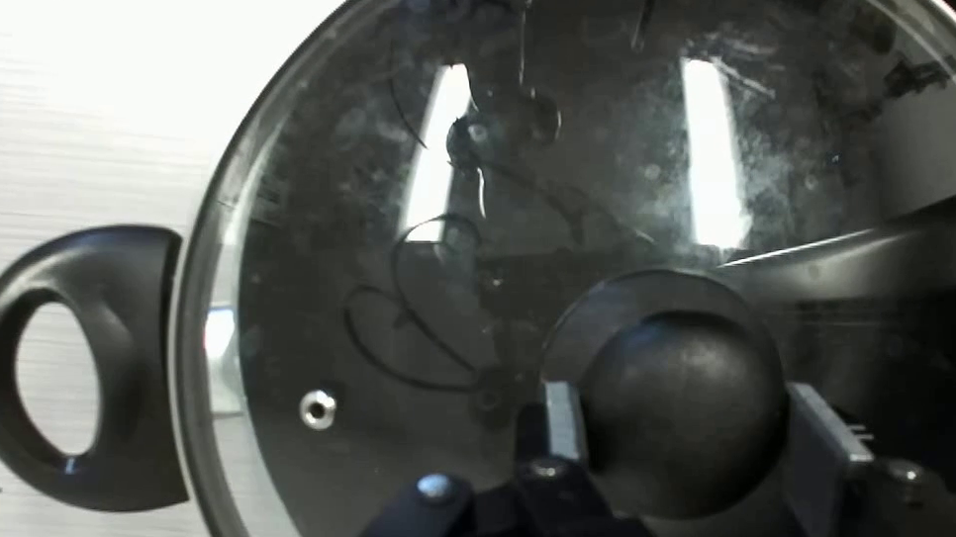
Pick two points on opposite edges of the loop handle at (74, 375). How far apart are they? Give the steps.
Physical size ≈ 7.6 cm
Edges: (71, 233), (77, 505)
Size in pixels = √((77 − 71)² + (505 − 233)²) = 272 px
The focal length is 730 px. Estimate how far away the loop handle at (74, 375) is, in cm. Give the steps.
Depth = focal length × physical size ÷ size in pixels = 730 × 7.6 ÷ 272 = 20.4 cm
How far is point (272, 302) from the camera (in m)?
0.197
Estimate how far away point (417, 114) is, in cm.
19.1
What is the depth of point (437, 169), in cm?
19.3
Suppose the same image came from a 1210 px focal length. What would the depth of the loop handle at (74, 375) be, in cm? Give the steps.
Depth = focal length × physical size ÷ size in pixels = 1210 × 7.6 ÷ 272 = 33.8 cm
